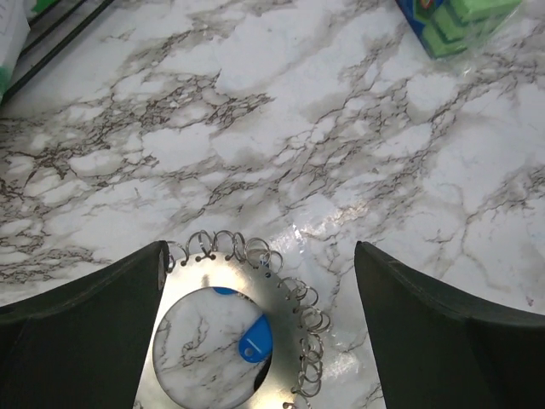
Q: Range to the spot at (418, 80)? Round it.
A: 36 cm
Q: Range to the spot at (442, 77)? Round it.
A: 36 cm
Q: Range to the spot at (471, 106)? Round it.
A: 36 cm
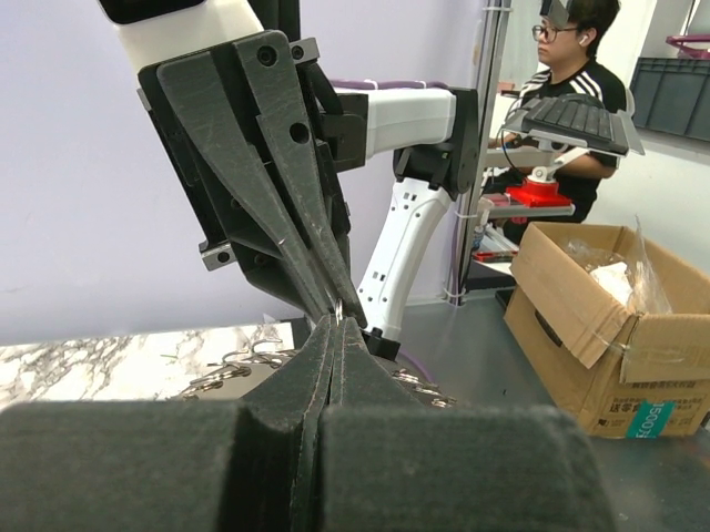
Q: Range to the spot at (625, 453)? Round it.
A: 55 cm
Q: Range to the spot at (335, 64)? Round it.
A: 66 cm
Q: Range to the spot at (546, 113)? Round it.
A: 65 cm
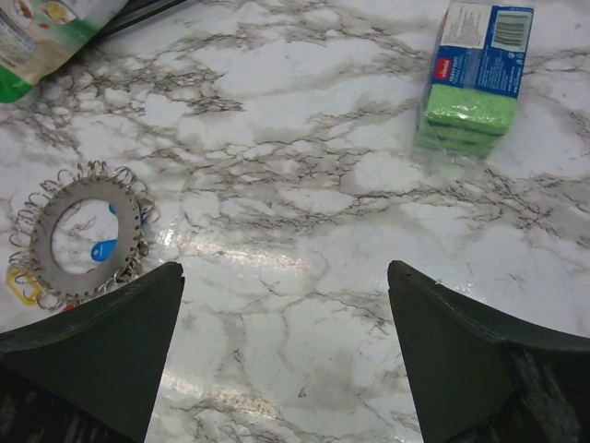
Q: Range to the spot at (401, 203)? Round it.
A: 36 cm
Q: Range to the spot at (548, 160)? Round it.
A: 35 cm
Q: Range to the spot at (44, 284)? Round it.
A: 39 cm
